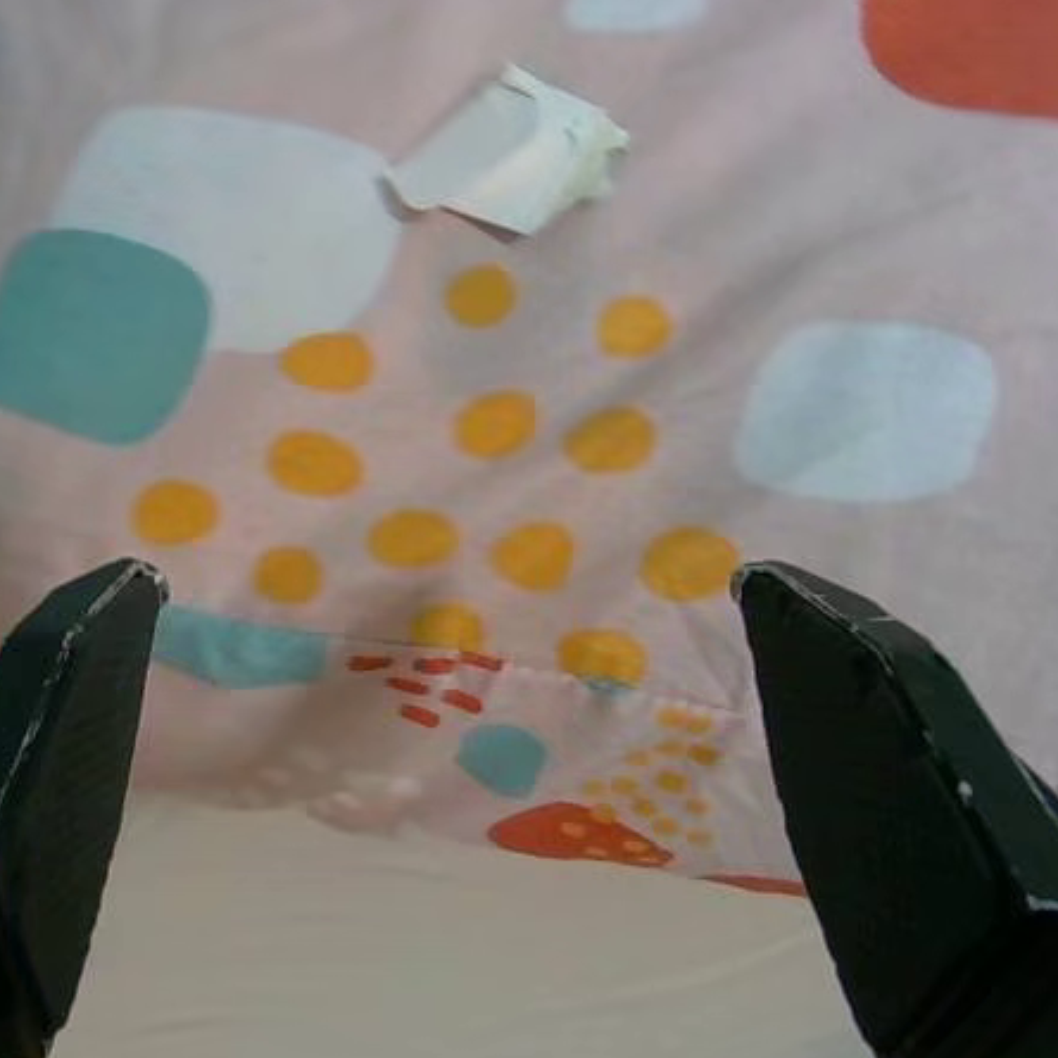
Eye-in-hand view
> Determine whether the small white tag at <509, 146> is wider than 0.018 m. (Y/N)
Y
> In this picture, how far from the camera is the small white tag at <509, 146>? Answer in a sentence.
In camera coordinates, the small white tag at <509, 146> has a depth of 7.7 in.
